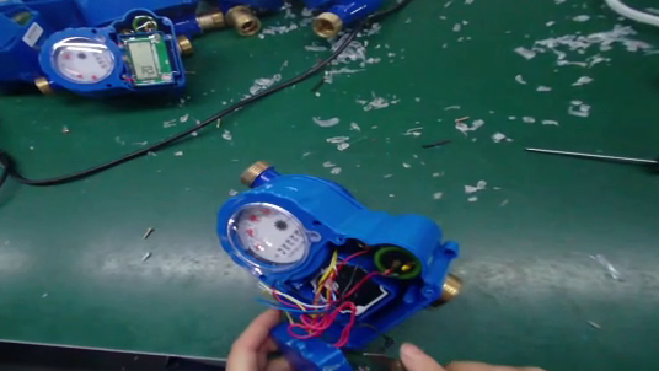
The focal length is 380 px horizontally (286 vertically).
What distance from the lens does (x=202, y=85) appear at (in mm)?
435

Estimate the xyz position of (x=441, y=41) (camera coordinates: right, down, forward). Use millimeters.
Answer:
(119, -214, 448)

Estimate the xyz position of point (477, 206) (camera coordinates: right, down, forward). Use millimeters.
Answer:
(118, 22, 351)

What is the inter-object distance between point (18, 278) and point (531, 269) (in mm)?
444

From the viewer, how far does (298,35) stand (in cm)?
46.7

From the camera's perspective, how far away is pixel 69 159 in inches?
15.32

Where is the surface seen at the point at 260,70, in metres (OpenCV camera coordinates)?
(-0.083, -0.182, 0.441)

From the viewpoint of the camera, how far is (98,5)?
0.385m

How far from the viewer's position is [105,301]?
312 millimetres

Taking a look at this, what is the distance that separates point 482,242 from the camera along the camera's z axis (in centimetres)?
33.7

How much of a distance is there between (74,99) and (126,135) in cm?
12.5

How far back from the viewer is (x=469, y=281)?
32.1 centimetres

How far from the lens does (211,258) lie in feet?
1.091

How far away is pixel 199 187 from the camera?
366 mm
